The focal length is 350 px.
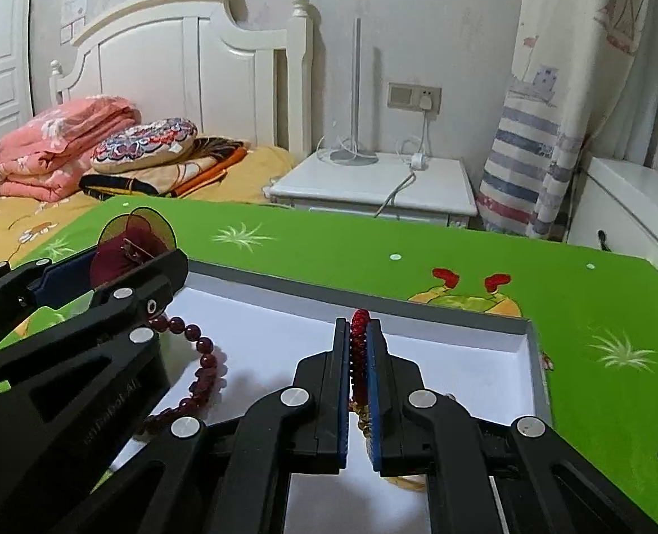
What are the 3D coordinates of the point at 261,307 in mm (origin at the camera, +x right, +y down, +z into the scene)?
(-52, 32, 264)

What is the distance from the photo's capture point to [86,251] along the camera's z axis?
0.13 meters

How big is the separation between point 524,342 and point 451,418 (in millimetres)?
172

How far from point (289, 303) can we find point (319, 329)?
29 mm

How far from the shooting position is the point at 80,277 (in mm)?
126

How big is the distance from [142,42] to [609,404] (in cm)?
167.0

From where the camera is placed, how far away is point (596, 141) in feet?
1.60

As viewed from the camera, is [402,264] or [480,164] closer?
[402,264]

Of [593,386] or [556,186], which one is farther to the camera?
[556,186]

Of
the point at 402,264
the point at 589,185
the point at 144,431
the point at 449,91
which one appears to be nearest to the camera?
the point at 144,431

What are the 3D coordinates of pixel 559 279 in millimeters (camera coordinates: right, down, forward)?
(224, 16, 284)

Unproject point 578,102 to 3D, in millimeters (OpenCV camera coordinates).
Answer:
(425, -279, 431)

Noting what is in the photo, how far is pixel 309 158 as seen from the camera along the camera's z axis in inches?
43.27

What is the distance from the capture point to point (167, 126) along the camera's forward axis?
3.094 ft

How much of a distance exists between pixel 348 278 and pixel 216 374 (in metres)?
0.14

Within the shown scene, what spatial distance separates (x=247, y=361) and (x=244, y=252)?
14.2cm

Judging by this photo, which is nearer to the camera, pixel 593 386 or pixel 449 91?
pixel 593 386

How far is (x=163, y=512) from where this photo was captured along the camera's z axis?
42 millimetres

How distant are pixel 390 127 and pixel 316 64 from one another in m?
0.34

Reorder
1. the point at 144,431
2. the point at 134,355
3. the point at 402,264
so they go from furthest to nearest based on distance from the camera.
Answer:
the point at 402,264 → the point at 144,431 → the point at 134,355

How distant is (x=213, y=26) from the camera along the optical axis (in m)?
0.98

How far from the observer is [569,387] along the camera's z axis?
0.18 meters

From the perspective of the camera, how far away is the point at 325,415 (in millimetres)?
74
